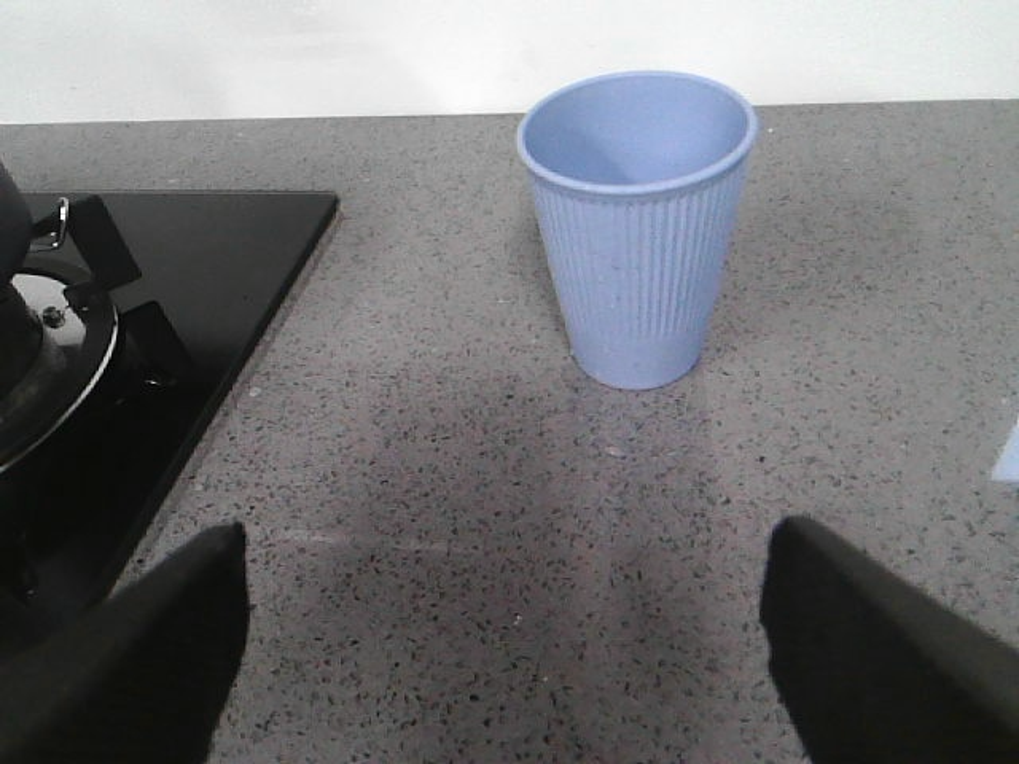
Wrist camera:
Side to side, the width of the light blue ribbed cup is about 7.1 cm.
From the look of it, the light blue ribbed cup is 31.5 cm from the camera.
End to end, the light blue ribbed cup spans about 11.8 cm.
